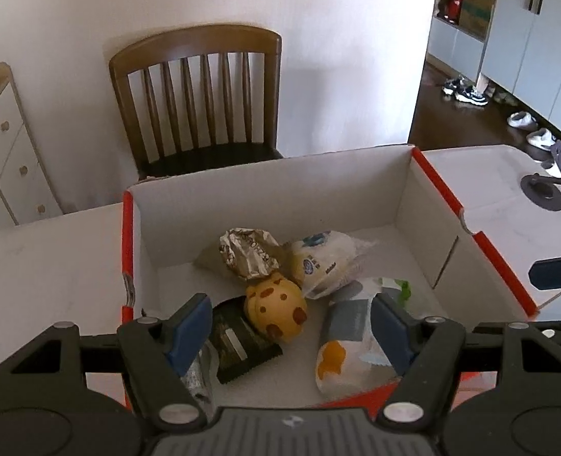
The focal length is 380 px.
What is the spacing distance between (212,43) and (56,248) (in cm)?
70.8

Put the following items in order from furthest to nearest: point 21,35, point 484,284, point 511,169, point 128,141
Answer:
point 128,141 → point 21,35 → point 511,169 → point 484,284

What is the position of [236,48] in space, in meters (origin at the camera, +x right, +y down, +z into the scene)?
(-0.117, -0.463, 0.910)

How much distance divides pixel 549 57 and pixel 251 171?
7.276 feet

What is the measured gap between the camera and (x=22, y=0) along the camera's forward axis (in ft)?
2.146

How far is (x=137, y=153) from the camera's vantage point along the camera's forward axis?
1.012m

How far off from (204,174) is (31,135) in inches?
36.16

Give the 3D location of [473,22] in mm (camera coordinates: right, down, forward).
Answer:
(1310, -1386, 2087)

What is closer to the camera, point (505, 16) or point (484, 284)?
point (484, 284)

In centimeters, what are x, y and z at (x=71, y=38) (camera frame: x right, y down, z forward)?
(-53.9, -47.5, 78.0)

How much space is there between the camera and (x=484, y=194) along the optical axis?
0.472 metres

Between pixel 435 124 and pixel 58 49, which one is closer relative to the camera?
pixel 58 49

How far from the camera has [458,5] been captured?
214.1cm

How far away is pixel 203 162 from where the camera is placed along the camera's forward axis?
1054mm

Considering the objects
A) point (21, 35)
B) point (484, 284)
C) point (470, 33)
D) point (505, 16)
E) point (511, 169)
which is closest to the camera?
point (484, 284)

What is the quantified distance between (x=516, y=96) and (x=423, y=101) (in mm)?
634

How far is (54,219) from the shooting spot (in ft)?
1.414

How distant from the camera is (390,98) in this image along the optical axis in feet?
4.072

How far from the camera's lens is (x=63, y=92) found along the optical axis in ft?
2.863

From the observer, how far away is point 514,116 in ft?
6.675

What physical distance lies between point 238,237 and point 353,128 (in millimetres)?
1067

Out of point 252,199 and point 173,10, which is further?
point 173,10

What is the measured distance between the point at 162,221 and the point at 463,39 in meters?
2.697
